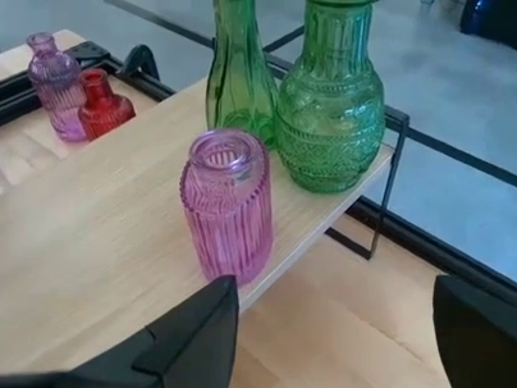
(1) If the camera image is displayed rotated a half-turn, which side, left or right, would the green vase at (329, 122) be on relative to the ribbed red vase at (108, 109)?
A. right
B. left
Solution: B. left
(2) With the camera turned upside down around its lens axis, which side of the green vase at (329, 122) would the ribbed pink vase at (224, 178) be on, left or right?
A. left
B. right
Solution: B. right
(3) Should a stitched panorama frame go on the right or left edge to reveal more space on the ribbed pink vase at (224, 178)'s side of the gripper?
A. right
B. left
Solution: B. left
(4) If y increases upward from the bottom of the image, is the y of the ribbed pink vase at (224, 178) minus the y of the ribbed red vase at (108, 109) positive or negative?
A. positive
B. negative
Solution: B. negative
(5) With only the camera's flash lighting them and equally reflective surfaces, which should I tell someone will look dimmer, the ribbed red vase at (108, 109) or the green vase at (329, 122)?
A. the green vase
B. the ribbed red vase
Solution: B. the ribbed red vase
